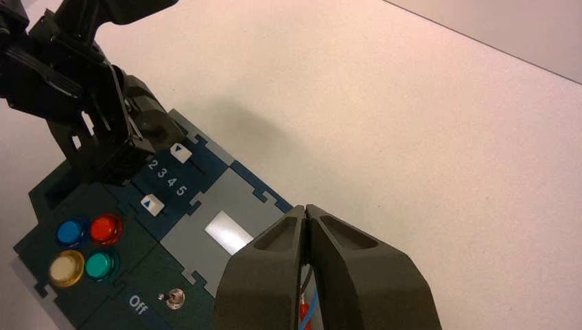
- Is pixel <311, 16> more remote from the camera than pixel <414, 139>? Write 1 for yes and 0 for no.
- 1
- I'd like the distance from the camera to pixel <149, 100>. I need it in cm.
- roughly 24.5 cm
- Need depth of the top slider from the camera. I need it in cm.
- roughly 30.7 cm
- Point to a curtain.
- I can't tell, because I don't see any curtain.
